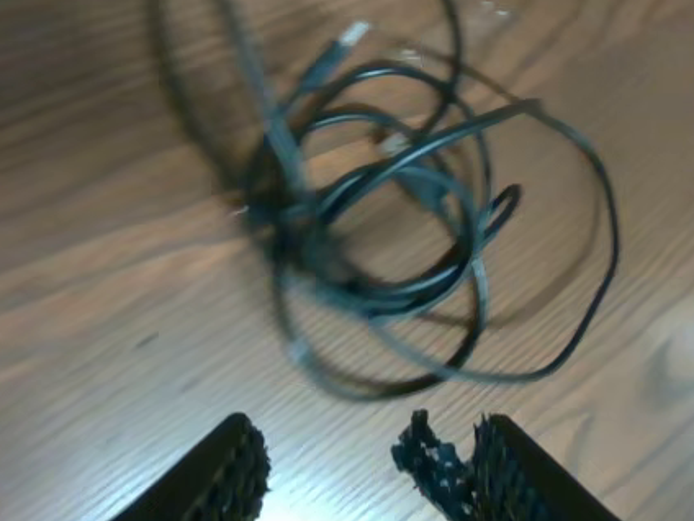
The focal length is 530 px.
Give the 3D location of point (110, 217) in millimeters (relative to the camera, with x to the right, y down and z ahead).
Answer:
(-94, -17, 217)

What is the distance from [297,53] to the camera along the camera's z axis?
24.9 centimetres

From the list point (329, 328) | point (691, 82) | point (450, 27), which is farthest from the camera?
point (691, 82)

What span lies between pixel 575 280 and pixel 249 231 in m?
0.188

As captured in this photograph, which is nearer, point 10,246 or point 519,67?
point 10,246

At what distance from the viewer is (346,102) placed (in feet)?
0.842

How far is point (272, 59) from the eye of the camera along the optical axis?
24.5 cm

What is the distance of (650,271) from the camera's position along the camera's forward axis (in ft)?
1.059

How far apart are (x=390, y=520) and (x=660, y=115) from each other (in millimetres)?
297

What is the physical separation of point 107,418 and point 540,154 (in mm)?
253

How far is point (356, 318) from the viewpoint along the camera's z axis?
25.1 centimetres

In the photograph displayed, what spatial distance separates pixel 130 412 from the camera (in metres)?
0.215

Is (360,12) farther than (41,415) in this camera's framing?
Yes

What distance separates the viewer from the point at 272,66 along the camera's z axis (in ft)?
0.802

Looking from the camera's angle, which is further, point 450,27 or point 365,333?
point 450,27

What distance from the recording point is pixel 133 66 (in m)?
0.223

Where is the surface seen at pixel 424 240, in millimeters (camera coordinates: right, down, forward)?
(39, -10, 267)

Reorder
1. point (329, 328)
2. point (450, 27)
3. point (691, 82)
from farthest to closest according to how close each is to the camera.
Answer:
point (691, 82)
point (450, 27)
point (329, 328)

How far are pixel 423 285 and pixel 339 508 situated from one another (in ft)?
0.363

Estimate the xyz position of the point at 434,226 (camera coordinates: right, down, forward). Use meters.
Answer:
(0.045, -0.017, 0.269)

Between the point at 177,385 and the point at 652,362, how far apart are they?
276mm

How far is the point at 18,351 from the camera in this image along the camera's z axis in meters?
0.202

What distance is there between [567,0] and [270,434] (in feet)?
0.974
